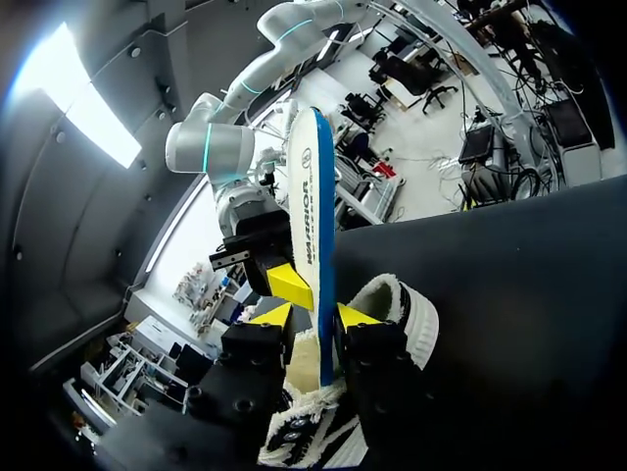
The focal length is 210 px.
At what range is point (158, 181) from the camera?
3.308 meters

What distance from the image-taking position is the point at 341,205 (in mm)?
2193

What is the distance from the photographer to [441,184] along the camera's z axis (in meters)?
1.407

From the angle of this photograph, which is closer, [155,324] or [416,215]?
[416,215]

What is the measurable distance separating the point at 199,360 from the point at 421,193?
361.7cm

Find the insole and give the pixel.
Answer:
(311, 226)

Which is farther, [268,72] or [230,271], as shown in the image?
[230,271]

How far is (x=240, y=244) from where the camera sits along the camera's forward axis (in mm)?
203

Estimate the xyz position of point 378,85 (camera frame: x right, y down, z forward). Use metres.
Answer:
(1.810, -4.146, 4.681)

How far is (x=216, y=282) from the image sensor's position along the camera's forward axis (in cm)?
420.6

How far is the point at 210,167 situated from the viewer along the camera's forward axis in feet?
1.023

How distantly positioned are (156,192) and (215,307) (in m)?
2.812

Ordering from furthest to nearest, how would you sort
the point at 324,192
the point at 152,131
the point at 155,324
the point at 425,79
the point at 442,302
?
the point at 155,324
the point at 152,131
the point at 425,79
the point at 442,302
the point at 324,192

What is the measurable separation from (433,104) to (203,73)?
12.269 ft

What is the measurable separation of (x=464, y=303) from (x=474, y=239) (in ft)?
0.195

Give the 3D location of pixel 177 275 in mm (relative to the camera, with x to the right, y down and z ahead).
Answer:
(-3155, 1020, 3923)

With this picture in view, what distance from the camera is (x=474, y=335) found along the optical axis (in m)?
0.099

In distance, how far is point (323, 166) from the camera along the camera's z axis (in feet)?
0.325
